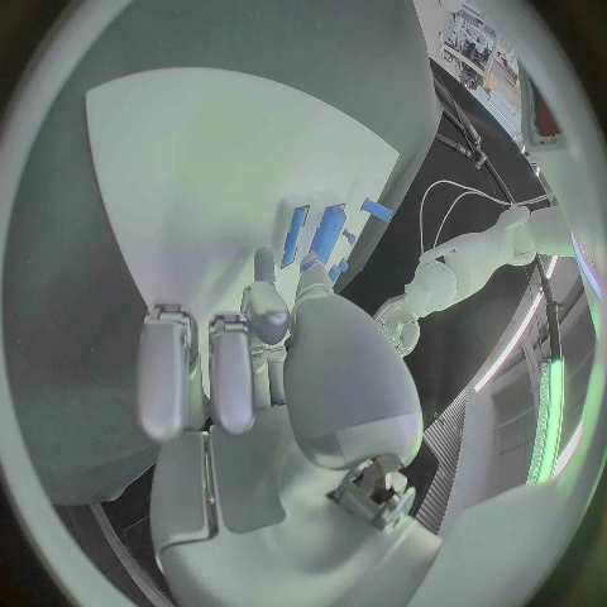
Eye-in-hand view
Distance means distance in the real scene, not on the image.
Straight-line distance, the spot at [242, 156] to the spot at [421, 163]: 722 mm.
Straight-line distance, the spot at [245, 225] to the spot at [239, 149]: 43 mm.
Straight-line distance, the spot at [440, 196] to the spot at [371, 223]: 426 mm.
Seen from the camera, of the spot at [415, 186] and the spot at [242, 156] the further one is the spot at [415, 186].
The spot at [371, 223] appears at a camera distance of 386 mm.
The range from the camera to the spot at [440, 196] is 481 mm.
The picture puts the spot at [421, 163] at a depth of 462 mm.
The depth of the spot at [245, 225] is 110 mm.
